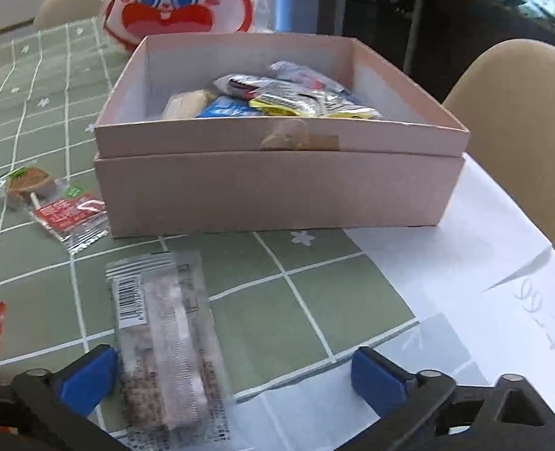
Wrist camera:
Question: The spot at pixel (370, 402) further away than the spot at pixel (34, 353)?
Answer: no

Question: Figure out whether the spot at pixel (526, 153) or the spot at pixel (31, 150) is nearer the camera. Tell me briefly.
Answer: The spot at pixel (31, 150) is nearer.

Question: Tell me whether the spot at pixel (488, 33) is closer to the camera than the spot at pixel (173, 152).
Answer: no

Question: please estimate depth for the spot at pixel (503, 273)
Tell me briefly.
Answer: About 204 mm.

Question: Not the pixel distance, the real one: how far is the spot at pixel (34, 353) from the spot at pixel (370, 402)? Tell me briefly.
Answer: ~144 mm

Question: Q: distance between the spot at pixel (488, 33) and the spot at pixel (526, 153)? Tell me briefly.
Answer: The distance is about 1594 mm.

